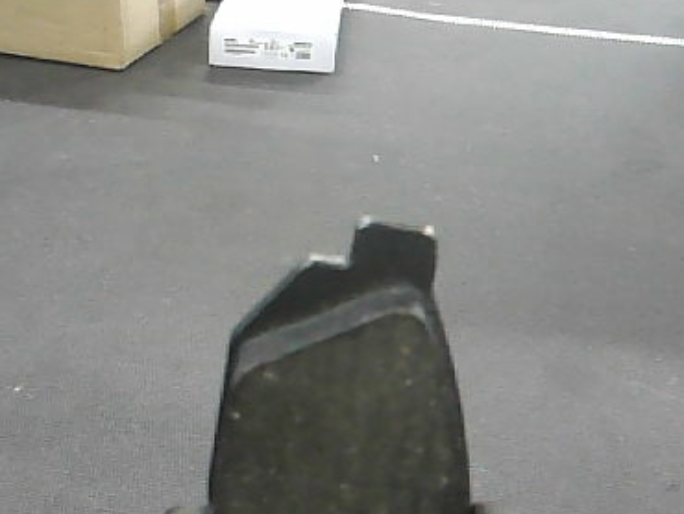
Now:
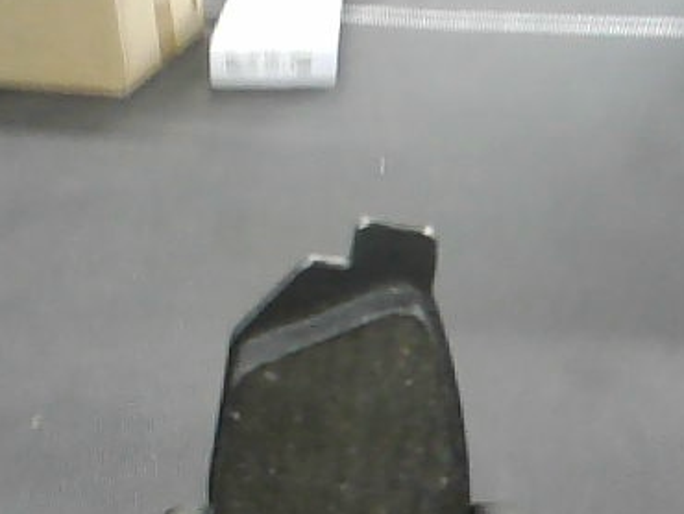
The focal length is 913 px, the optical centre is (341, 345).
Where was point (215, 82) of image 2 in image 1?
[214, 60]
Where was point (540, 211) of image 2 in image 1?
[529, 212]
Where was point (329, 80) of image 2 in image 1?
[328, 66]
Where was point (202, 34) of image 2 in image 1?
[203, 12]
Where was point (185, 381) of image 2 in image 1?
[169, 357]
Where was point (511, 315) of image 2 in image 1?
[494, 312]
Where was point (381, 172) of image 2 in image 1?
[374, 163]
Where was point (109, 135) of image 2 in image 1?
[105, 108]
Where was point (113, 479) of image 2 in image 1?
[93, 449]
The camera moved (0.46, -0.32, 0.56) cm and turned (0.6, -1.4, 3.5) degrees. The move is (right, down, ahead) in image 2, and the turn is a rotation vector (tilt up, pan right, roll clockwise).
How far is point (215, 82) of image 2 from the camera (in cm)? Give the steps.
In image 1: (214, 60)
Lens distortion: small
With the camera's turn undone = (214, 60) rotated by (-0.6, 1.4, -3.5) degrees = (220, 79)
Disparity in x = 220 − 215 = 5 px, too small to triangulate
Estimated depth ≈ 101.0 cm
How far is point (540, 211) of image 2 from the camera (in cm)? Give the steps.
In image 1: (529, 212)
Lens distortion: small
With the camera's turn undone = (529, 212) rotated by (-0.6, 1.4, -3.5) degrees = (544, 209)
Disparity in x = 544 − 540 = 4 px, too small to triangulate
Estimated depth ≈ 75.3 cm
